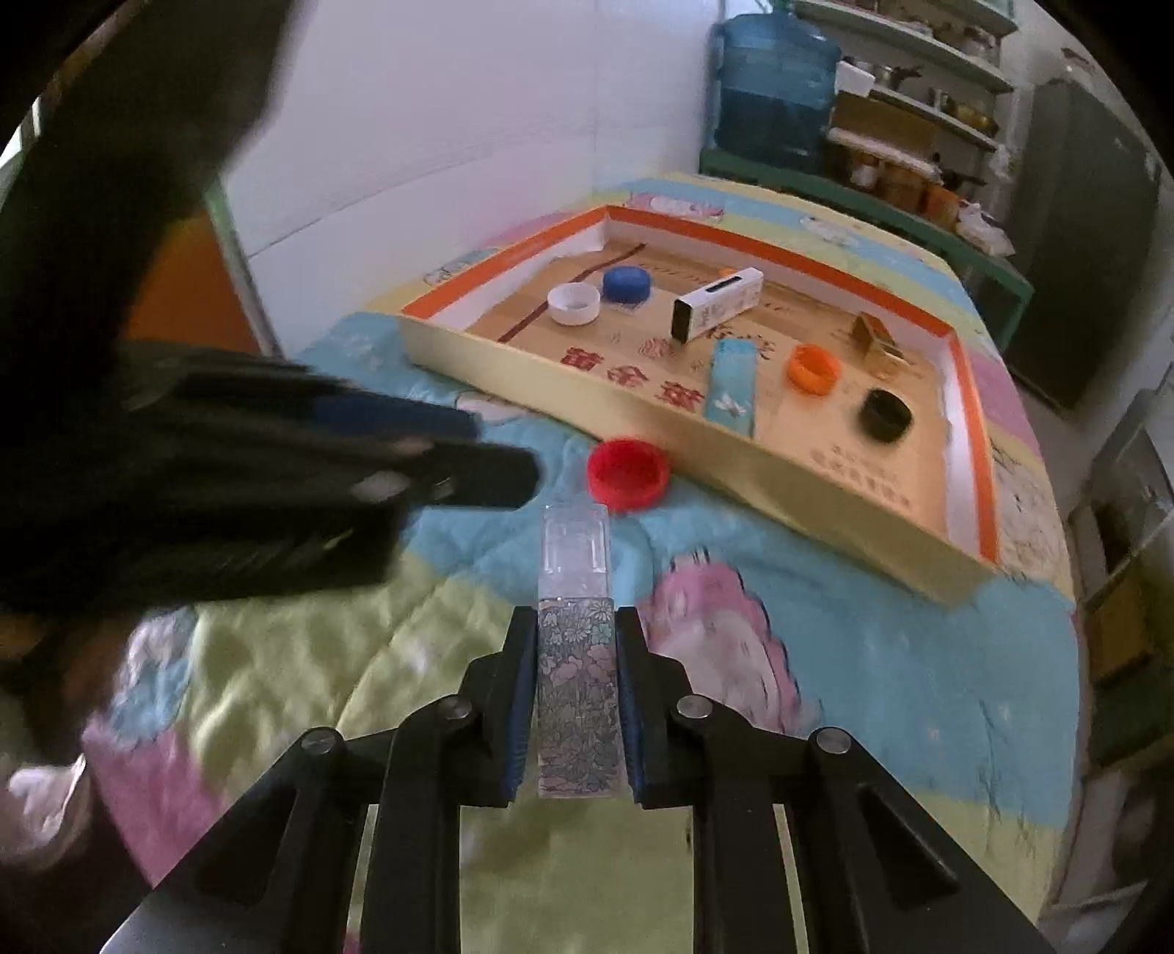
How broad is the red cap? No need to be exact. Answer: 3 cm.
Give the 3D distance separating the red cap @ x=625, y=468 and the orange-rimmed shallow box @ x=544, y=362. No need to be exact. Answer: 5 cm.
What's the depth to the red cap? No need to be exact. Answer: 18 cm.
